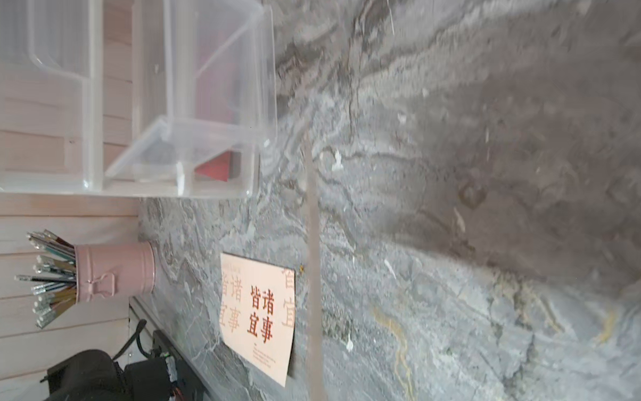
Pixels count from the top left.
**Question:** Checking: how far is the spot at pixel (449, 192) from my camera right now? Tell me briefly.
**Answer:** 195 millimetres or so.

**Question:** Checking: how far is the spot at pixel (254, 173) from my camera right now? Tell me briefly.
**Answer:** 351 millimetres or so.

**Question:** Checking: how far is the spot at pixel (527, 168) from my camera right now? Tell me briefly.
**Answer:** 165 millimetres or so.

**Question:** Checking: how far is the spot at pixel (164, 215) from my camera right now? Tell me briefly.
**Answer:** 590 millimetres or so.

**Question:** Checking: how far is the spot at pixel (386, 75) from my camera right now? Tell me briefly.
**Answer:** 232 millimetres or so.

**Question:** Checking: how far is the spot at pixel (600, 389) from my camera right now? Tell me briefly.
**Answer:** 139 millimetres or so.

